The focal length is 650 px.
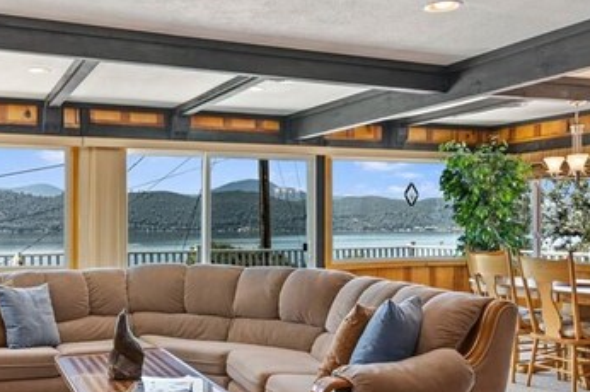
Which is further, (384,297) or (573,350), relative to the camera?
(573,350)

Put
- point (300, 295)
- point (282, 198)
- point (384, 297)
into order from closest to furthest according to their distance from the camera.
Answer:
point (384, 297) < point (300, 295) < point (282, 198)

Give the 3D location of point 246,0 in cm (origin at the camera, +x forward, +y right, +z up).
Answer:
(337, -26, 99)

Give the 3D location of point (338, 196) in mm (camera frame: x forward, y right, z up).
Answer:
(7843, 491, -19)

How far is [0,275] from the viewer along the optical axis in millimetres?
4625

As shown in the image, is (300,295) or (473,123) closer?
(300,295)

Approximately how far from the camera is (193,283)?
505cm

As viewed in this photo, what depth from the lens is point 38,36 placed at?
3.49 m

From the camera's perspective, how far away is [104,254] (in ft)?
20.3

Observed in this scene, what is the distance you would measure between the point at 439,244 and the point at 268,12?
5.70 meters

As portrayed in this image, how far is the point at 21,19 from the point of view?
341 centimetres

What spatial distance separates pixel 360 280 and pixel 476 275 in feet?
7.10

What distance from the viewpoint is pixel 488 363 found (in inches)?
125

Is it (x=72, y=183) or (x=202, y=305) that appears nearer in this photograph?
(x=202, y=305)

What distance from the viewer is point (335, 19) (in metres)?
3.77

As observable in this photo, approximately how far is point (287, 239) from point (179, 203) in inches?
53.9

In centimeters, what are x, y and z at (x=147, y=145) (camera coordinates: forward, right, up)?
(649, -151, 51)

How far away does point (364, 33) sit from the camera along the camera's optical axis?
4.06 metres

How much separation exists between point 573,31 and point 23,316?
3857 millimetres

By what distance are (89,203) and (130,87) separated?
1.34 m

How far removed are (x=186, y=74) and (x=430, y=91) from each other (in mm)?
1812

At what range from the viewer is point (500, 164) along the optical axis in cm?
768

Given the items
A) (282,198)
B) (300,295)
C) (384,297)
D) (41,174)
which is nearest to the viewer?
(384,297)
